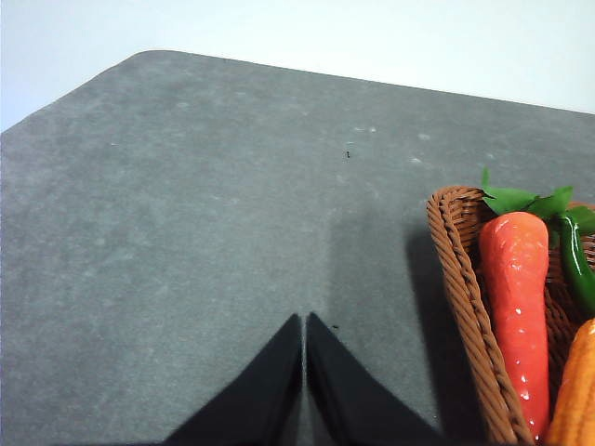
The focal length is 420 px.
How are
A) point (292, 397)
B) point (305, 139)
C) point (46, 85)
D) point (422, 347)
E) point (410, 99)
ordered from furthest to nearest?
point (46, 85), point (410, 99), point (305, 139), point (422, 347), point (292, 397)

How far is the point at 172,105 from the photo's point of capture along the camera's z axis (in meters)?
0.530

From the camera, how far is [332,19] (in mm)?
670

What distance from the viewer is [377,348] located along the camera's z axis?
0.266 m

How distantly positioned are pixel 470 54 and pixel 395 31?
12.7 centimetres

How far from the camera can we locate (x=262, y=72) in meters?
0.684

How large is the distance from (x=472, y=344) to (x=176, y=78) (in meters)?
0.563

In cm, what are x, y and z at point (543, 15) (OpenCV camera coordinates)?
(35.4, -31.4, 64.1)

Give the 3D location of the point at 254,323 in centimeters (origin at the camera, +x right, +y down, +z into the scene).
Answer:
(-3.5, 6.5, 26.9)

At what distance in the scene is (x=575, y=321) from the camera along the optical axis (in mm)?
284

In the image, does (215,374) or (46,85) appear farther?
(46,85)

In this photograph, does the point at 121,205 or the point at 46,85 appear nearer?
the point at 121,205

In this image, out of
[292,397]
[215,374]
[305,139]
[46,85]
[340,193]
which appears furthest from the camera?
[46,85]

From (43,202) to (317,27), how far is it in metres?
0.503

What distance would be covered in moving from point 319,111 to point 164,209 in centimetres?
29.5

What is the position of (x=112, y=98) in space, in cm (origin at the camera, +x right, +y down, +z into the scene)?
(-24.4, -15.4, 52.6)

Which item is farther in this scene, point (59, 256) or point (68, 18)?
point (68, 18)

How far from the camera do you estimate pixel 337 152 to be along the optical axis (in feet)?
1.582

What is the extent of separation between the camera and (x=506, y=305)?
0.245 m

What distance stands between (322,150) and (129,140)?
20.6cm

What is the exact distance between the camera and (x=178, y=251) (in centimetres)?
31.5

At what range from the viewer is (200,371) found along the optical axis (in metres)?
0.238

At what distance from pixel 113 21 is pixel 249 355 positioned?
0.674m
